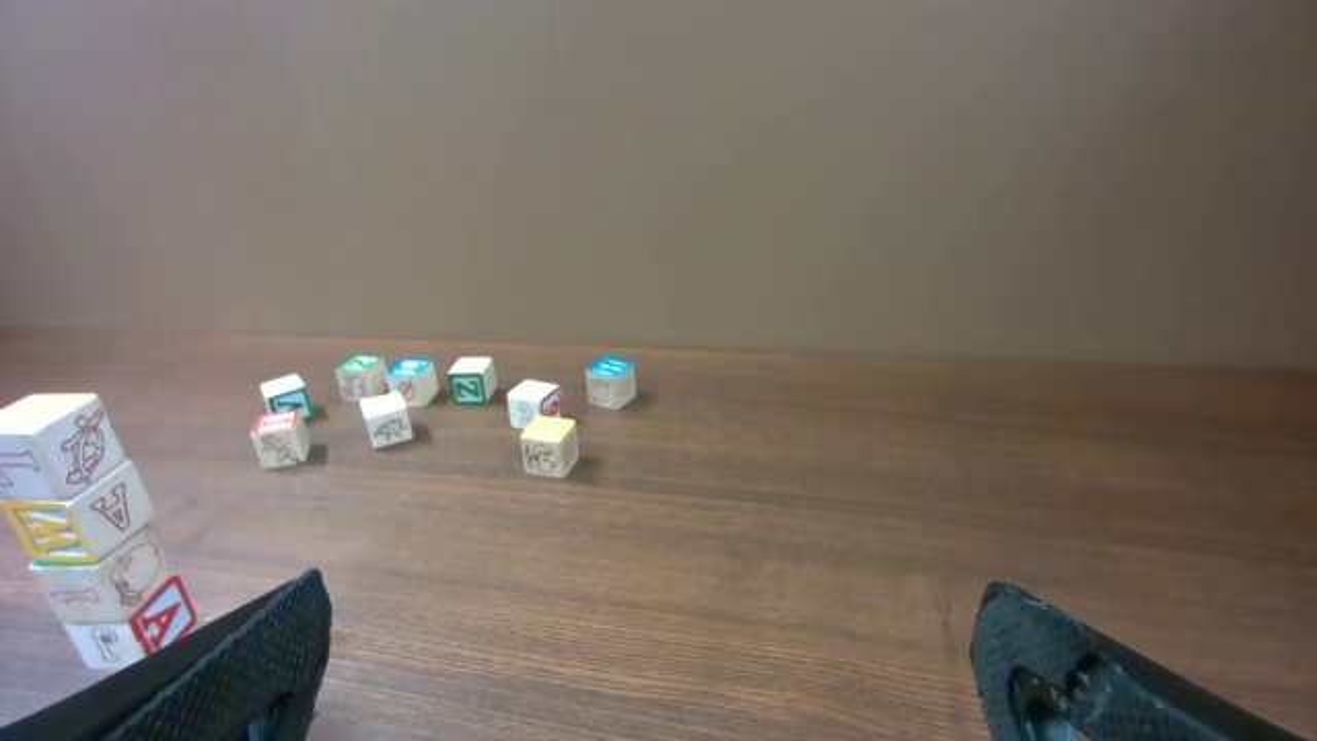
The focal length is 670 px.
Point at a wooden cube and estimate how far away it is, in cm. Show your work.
Position in the image: (62, 451)
Opposite edges: (62, 394), (62, 499)
Apparent span = 499 − 394 = 105 px
Real span ≈ 4.1 cm
Distance from the camera = focal length × real span ÷ apparent span = 670 × 4.1 ÷ 105 = 26.2 cm
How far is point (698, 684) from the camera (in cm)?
30.4
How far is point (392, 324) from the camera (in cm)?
70.3
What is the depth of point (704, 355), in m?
0.628
